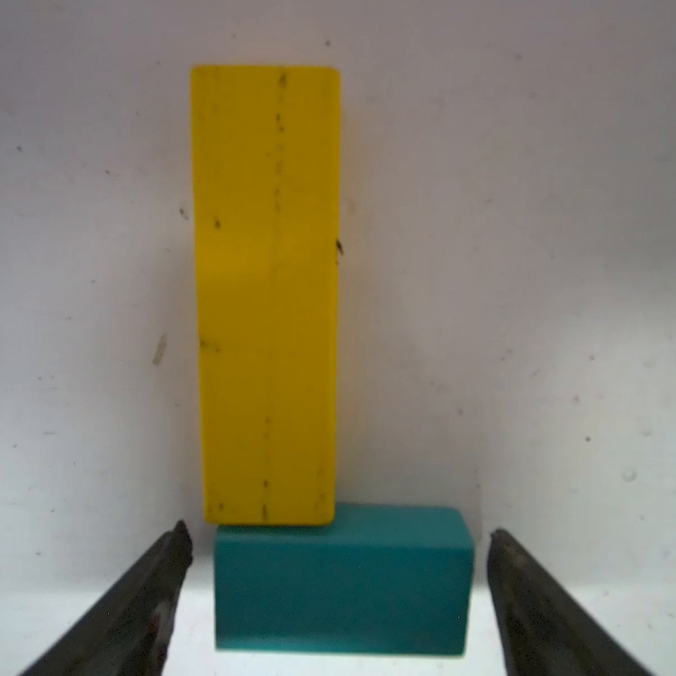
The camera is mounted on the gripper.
I can touch the long flat yellow plank with my fingertips by moving 1 cm left, 6 cm up and 1 cm forward.
The distance from the camera to the teal rectangular block is 9 cm.
